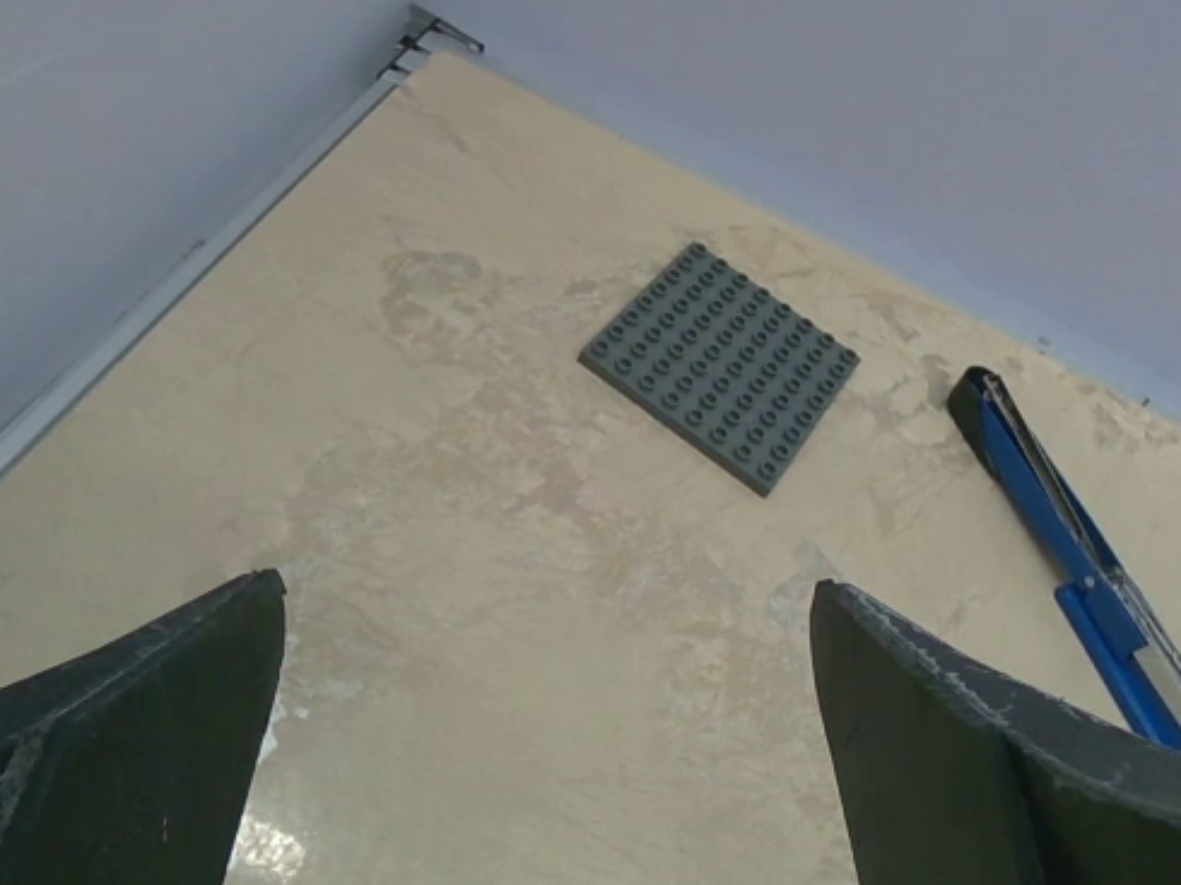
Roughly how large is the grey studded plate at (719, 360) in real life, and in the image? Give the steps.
Physical size ≈ 12.4 cm
Opposite edges: (638, 300), (813, 427)
Size in the image = √((813 − 638)² + (427 − 300)²) = 216 px
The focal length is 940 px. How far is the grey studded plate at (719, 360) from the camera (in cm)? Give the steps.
Distance from the camera = focal length × physical size ÷ size in the image = 940 × 12.4 ÷ 216 = 54.0 cm
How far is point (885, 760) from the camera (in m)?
0.112
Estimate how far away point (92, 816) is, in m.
0.090
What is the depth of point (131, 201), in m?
0.475
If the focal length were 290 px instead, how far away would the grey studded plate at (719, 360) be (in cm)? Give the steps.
Distance from the camera = focal length × physical size ÷ size in the image = 290 × 12.4 ÷ 216 = 16.6 cm
